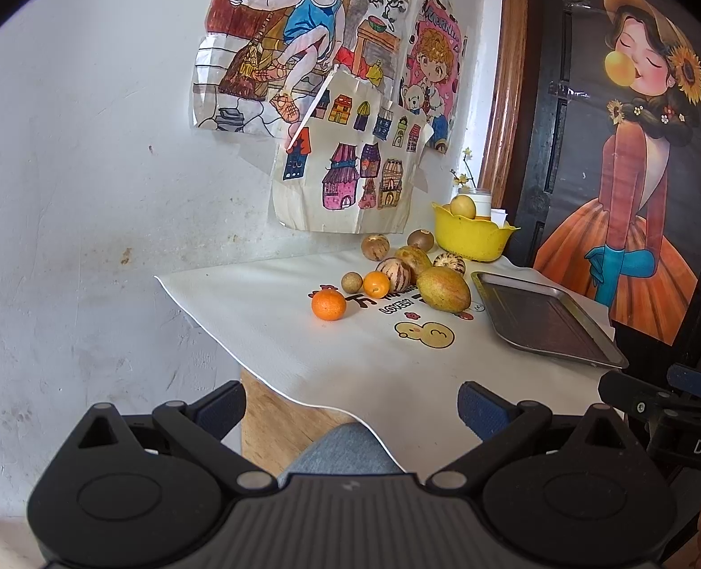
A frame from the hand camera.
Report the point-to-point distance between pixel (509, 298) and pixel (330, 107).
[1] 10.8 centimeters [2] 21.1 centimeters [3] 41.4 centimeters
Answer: 3
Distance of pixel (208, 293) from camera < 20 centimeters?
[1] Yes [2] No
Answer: 2
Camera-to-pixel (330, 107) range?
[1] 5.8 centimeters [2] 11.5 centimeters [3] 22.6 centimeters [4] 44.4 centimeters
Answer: 4
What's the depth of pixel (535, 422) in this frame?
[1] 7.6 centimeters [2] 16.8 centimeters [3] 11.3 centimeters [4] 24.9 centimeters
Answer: 1
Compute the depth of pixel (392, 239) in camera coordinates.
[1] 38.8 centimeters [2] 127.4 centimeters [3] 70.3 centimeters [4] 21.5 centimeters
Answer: 3
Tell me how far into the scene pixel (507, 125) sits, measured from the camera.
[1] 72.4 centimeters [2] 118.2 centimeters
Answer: 1
